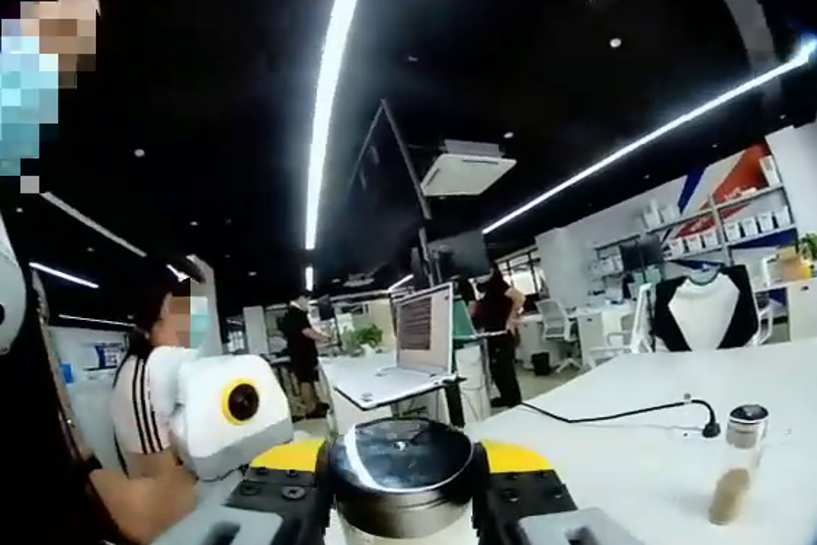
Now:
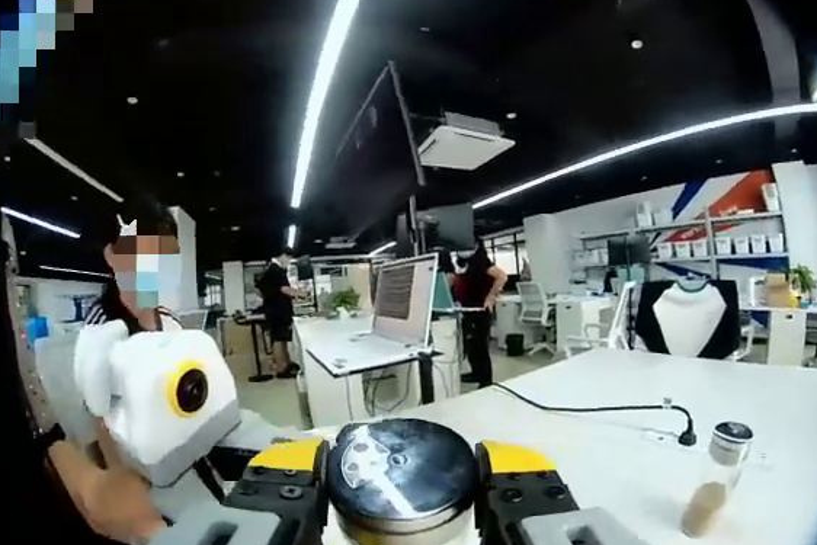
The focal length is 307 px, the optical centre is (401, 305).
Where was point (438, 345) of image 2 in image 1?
[463, 371]
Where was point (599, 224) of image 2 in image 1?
[610, 231]
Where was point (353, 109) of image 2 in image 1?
[355, 151]
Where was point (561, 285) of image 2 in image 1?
[580, 298]
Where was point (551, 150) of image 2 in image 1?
[553, 164]
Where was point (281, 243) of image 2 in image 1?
[299, 285]
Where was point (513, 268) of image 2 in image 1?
[531, 287]
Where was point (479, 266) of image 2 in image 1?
[496, 290]
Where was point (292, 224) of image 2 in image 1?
[309, 266]
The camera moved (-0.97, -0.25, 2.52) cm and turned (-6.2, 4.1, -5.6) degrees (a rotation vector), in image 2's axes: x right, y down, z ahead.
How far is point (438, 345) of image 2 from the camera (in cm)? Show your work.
In image 1: (463, 371)
Lens distortion: small
With the camera's turn undone = (463, 371) rotated by (6.2, -4.1, 5.6) degrees = (435, 341)
Shift in y = 341 - 345 = -4 px, too small to triangulate
Depth by eye ~ 224.5 cm
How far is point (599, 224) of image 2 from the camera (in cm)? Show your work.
In image 1: (610, 231)
Lens distortion: too large to triangulate
Depth by eye ~ 464.3 cm
